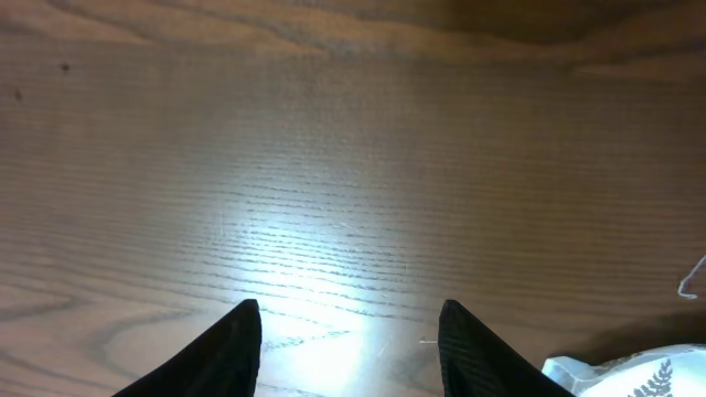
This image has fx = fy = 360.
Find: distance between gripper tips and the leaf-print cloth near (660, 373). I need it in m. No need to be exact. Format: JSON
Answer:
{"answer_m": 0.24}
